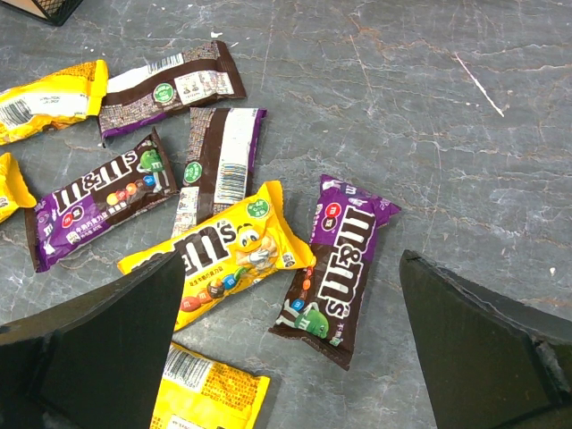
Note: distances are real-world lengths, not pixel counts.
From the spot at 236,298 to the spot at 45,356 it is 208 mm.
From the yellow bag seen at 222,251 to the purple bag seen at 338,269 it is 76 mm.
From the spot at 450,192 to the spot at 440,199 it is 9 mm.
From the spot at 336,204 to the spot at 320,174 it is 44 mm.
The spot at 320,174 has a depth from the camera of 296 mm.
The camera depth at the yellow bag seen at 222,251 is 255 mm.
